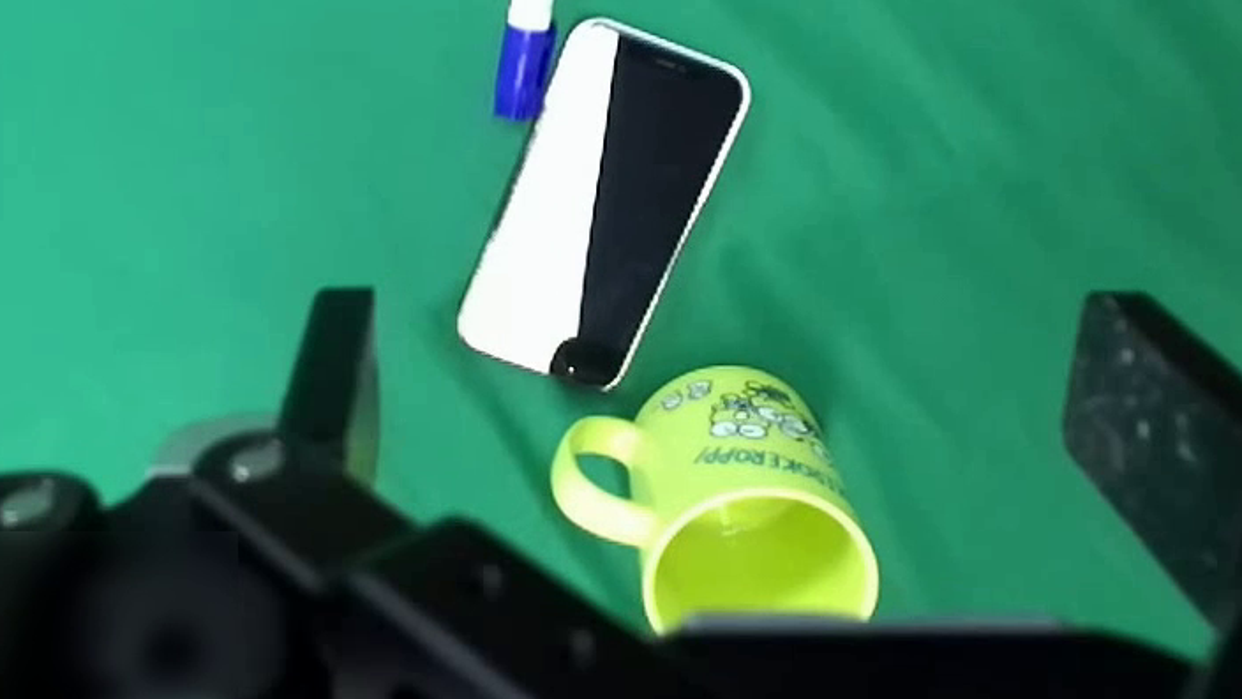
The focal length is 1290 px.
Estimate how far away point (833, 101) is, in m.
0.509
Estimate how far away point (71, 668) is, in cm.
10.6
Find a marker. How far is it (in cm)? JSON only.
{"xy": [526, 48], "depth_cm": 49.6}
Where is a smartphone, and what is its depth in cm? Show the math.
Pixel: (644, 110)
Endpoints: (538, 371), (669, 43)
Size in pixels = sqrt((669 - 538)**2 + (371 - 43)**2) = 353 px
Real size ~ 15.0 cm
Depth = focal length * real size / size in pixels = 1290 * 15.0 / 353 = 54.8 cm
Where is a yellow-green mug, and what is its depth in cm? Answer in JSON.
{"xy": [690, 454], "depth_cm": 50.0}
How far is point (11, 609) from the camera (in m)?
0.094
